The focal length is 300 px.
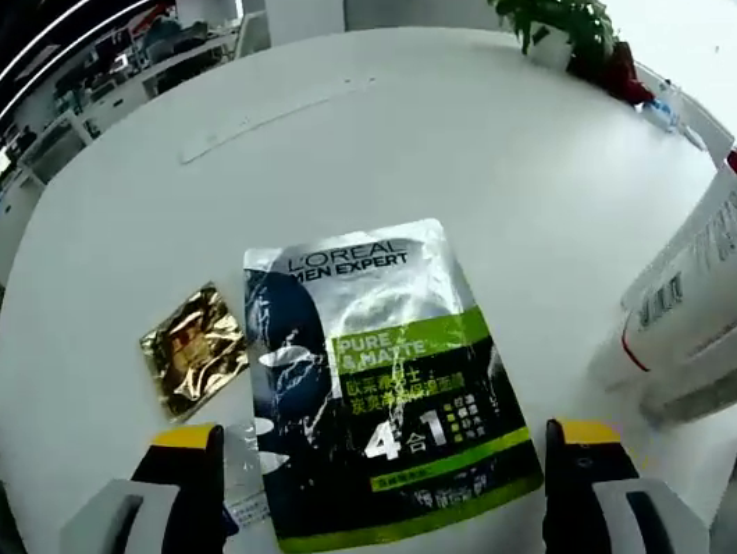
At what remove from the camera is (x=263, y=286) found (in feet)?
0.509

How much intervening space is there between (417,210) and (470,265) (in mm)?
52

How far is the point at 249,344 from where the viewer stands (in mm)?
137

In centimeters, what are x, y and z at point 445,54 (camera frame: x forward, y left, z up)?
(46.9, -15.0, 46.3)

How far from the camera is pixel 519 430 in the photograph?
0.346 feet

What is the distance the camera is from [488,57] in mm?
490

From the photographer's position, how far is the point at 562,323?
135mm

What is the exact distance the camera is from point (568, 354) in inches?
4.90

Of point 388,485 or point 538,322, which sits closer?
point 388,485

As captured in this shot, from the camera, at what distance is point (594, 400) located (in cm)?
10.9

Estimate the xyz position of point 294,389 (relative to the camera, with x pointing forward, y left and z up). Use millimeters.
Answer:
(124, 34, -50)

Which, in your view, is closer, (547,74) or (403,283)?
(403,283)

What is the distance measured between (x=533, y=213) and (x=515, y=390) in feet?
0.425

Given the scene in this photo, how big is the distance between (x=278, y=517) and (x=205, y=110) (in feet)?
1.620

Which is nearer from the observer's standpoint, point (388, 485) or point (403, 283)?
point (388, 485)

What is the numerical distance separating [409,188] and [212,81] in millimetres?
603

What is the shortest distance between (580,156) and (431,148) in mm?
175

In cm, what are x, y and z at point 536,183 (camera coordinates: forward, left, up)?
(20.5, -13.6, 7.9)

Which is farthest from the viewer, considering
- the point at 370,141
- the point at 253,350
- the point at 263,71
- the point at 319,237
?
the point at 263,71

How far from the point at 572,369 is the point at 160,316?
9.43 inches

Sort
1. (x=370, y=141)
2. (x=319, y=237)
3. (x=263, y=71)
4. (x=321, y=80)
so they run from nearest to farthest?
(x=319, y=237) → (x=370, y=141) → (x=321, y=80) → (x=263, y=71)

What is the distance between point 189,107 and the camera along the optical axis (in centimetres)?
38.3

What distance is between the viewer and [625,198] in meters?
0.202
